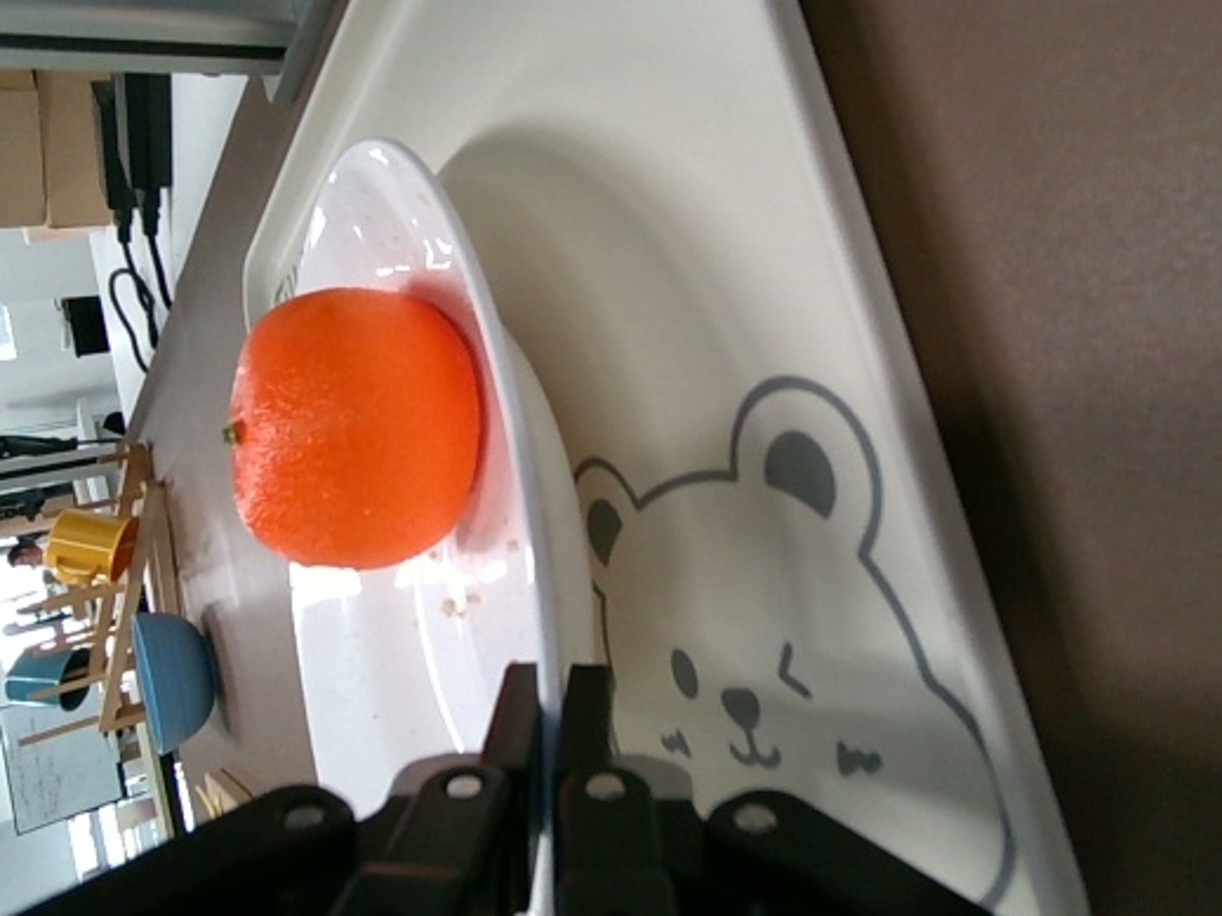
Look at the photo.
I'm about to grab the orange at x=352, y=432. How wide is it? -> The orange at x=352, y=432: about 56 millimetres.
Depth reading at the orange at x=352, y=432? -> It's roughly 198 millimetres from the lens.
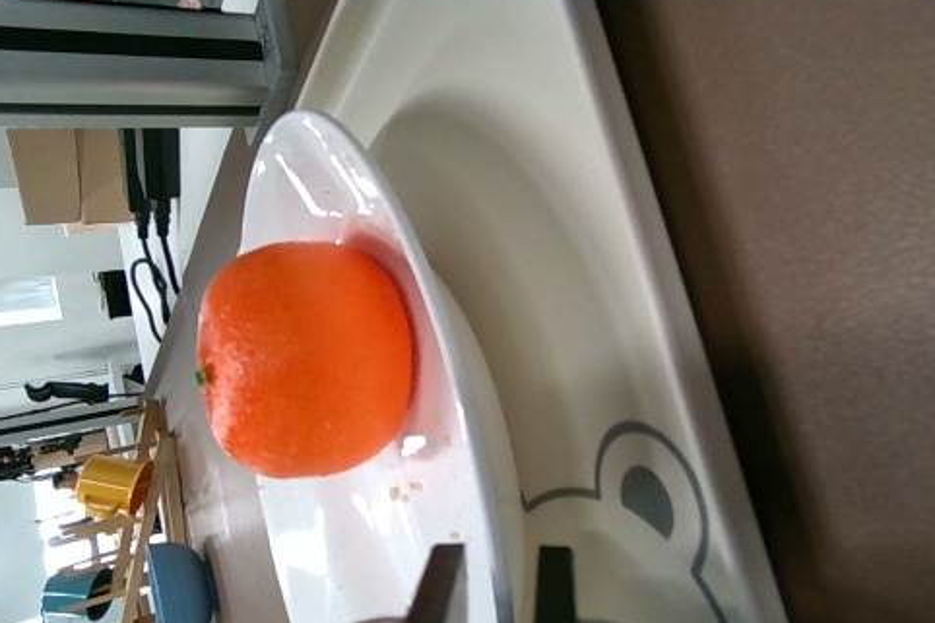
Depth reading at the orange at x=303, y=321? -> It's roughly 201 millimetres from the lens.
